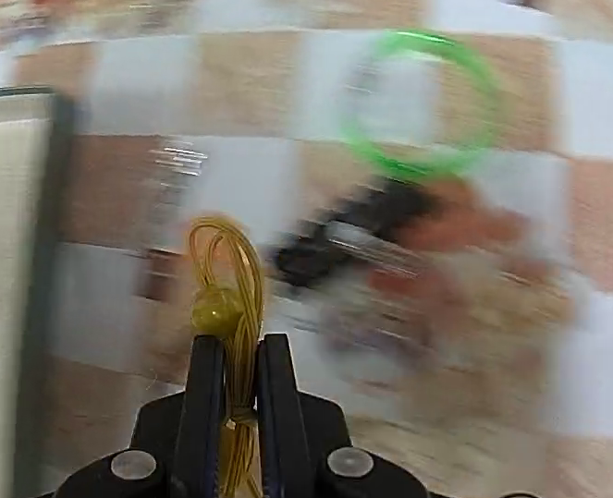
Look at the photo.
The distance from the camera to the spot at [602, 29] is 25.7 cm.
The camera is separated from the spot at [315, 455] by 8.5 cm.
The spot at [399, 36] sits 28.0 cm from the camera.
